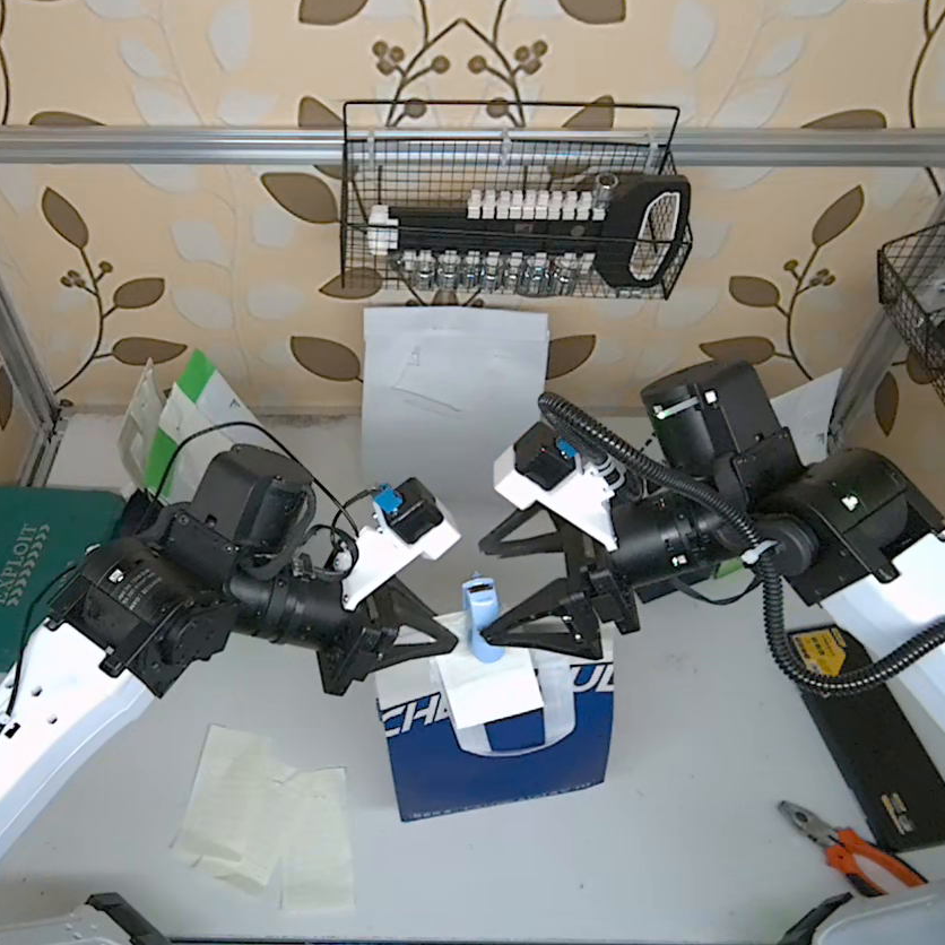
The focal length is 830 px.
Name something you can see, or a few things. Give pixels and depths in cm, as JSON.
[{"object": "black socket set holder", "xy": [627, 232], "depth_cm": 85.6}, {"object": "orange handled pliers", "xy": [835, 842], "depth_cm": 82.7}, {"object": "receipt paper", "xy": [306, 811], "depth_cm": 87.0}]
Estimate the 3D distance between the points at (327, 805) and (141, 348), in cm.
68.1
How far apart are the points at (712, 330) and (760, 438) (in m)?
0.697
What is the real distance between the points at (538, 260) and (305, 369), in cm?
44.6
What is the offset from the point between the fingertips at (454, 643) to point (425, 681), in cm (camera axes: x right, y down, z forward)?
-2.1, 3.1, 1.6
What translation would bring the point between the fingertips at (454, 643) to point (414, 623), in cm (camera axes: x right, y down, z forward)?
-3.2, -2.2, -4.2
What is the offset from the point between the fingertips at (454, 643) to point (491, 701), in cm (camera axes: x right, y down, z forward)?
3.0, 5.0, 2.7
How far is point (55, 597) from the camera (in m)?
0.468
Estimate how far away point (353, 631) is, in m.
0.549
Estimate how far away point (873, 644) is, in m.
0.460
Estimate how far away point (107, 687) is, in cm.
43.9
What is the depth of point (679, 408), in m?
0.511
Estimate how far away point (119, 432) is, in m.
0.838
